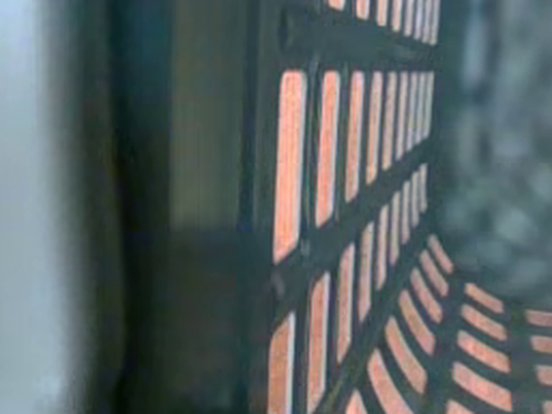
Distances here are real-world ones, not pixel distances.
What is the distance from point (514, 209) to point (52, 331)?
0.824 feet

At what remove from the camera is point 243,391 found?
0.277ft

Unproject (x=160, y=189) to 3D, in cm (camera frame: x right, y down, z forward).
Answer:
(-1.1, -0.2, 6.5)

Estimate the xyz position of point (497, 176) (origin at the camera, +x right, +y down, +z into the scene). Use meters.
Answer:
(0.091, -0.012, 0.282)

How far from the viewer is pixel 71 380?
0.201 ft

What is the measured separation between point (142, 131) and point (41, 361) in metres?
0.022

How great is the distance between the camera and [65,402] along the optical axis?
6.2 cm

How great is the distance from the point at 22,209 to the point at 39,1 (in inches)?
0.66

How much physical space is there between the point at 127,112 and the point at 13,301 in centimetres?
1.9

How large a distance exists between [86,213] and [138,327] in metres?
0.014

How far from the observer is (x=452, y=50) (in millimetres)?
277

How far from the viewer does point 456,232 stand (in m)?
0.292

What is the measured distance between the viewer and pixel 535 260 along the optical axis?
28.3cm

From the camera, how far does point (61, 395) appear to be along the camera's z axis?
0.062 meters

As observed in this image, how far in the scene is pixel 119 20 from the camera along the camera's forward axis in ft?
0.194

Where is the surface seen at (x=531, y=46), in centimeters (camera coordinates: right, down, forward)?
(10.0, -6.3, 26.9)

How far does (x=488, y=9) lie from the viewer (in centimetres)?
27.0
